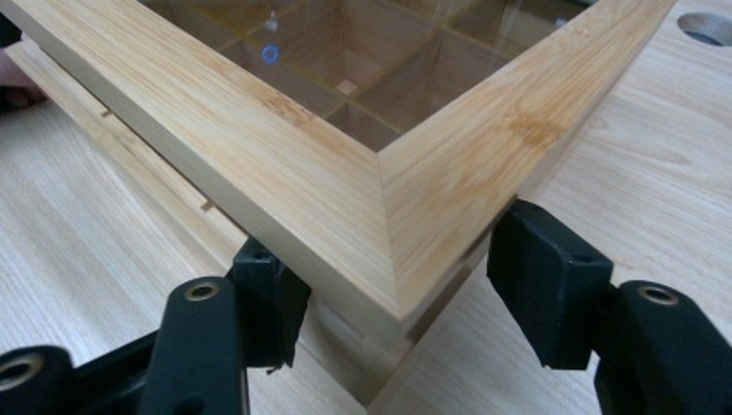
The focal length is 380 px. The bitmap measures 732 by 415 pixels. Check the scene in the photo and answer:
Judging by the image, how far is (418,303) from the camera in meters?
0.064

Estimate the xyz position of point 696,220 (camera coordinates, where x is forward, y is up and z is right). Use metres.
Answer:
(0.207, -0.007, 0.184)

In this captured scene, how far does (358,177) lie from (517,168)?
3.7 centimetres

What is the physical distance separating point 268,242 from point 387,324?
32mm

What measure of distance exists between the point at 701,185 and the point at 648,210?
0.042 metres

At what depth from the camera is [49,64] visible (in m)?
0.174

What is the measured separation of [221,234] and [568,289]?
8.1 centimetres

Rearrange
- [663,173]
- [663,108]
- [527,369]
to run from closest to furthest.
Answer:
[527,369], [663,173], [663,108]

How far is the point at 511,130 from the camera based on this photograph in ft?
0.306

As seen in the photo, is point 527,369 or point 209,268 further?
point 209,268

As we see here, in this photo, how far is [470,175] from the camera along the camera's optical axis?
0.083 metres

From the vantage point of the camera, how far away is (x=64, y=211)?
215 mm

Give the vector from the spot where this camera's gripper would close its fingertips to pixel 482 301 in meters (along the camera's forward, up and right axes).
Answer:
(0.070, -0.039, 0.048)

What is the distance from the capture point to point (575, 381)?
162 millimetres

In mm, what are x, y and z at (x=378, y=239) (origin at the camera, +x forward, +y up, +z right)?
(71, -6, 3)

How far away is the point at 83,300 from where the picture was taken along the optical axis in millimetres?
186

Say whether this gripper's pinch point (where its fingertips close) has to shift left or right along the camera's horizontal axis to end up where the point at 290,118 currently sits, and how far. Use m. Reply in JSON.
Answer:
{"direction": "left", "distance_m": 0.026}

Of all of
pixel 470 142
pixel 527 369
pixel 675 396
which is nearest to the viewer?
pixel 675 396

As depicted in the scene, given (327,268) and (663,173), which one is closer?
(327,268)

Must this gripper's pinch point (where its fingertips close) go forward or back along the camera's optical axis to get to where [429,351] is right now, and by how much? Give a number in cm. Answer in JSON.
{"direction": "forward", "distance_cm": 5.7}

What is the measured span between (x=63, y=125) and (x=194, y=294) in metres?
0.267

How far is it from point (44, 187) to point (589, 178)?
329mm

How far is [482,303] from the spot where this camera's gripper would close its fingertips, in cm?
9.3

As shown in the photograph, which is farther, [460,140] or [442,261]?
[460,140]

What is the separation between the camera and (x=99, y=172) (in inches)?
9.11

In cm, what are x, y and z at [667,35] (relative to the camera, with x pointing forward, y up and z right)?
(30.4, 14.0, 24.6)

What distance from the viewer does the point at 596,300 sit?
0.232 feet
